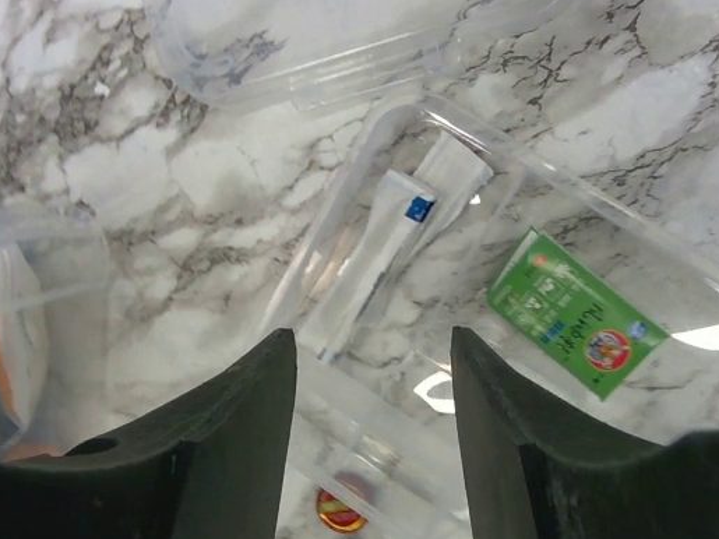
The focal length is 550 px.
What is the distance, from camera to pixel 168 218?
0.259 meters

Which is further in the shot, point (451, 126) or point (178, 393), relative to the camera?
point (178, 393)

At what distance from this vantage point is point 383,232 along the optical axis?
0.712ft

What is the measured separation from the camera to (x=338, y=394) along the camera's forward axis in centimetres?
24.6

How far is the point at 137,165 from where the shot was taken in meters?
0.259

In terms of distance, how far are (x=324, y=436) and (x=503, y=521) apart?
18.2cm

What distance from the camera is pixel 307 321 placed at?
9.66 inches

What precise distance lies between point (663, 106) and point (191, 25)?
195 mm

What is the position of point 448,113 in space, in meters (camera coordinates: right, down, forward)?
(0.035, -0.061, 0.214)

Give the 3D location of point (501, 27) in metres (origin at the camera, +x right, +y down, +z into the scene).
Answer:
(0.054, -0.092, 0.204)

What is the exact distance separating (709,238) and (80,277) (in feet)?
0.920

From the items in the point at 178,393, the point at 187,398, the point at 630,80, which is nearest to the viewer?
the point at 187,398

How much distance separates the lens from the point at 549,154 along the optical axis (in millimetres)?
205

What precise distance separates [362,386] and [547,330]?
88 mm

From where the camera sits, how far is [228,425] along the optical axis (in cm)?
8.9

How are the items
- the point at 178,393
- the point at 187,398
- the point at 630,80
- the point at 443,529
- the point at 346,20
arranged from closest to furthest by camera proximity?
the point at 187,398, the point at 630,80, the point at 346,20, the point at 443,529, the point at 178,393

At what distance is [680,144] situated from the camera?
19.1cm

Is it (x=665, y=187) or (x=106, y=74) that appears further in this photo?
(x=106, y=74)

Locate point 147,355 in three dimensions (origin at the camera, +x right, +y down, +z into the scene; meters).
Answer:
(-0.103, 0.042, 0.274)

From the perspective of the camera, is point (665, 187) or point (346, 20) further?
point (346, 20)

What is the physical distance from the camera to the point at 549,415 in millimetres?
84

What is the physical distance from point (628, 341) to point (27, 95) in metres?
0.289

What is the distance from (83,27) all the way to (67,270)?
0.115 m
